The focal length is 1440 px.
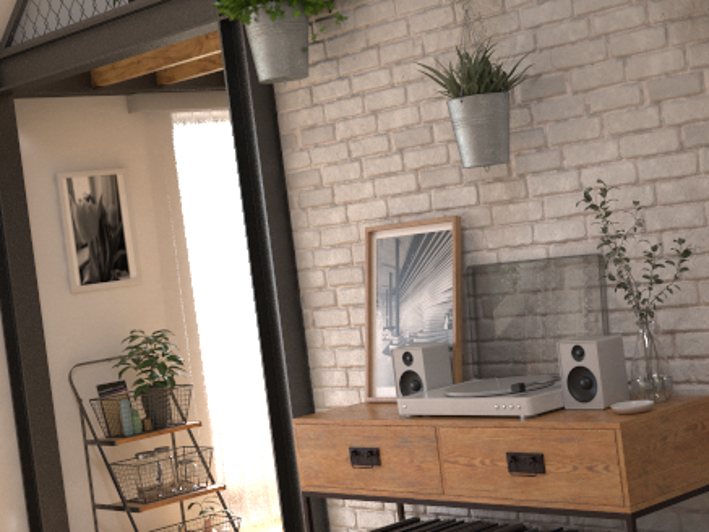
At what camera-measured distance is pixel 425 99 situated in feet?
15.2

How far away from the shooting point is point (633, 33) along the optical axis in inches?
159

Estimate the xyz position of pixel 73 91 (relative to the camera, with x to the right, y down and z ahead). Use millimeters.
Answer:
(-1322, -821, 6720)

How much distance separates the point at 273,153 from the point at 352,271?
544 millimetres

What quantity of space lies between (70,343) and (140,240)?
2.14 ft

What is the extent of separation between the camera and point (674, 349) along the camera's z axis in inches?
160

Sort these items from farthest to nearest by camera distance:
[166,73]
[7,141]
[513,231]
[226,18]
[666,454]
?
[166,73], [7,141], [226,18], [513,231], [666,454]

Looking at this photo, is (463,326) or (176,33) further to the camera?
(176,33)

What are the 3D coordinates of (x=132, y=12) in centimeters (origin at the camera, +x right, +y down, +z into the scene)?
(-87, -99, 558)

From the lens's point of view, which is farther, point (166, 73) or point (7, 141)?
point (166, 73)

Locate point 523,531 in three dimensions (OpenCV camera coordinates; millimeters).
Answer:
(515, 812, 4424)

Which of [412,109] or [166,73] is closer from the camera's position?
[412,109]

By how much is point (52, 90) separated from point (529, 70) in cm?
309

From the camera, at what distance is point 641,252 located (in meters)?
4.10

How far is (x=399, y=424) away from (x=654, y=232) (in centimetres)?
91

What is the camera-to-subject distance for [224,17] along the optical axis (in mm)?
5156

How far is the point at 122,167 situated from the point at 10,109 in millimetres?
768

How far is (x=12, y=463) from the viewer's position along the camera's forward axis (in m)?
6.55

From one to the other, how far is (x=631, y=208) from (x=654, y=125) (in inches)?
9.7

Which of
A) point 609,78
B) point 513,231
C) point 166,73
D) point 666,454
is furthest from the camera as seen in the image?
point 166,73

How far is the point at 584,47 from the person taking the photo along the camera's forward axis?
164 inches

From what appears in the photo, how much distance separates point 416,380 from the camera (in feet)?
14.5

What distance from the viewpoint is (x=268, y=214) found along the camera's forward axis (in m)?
5.11
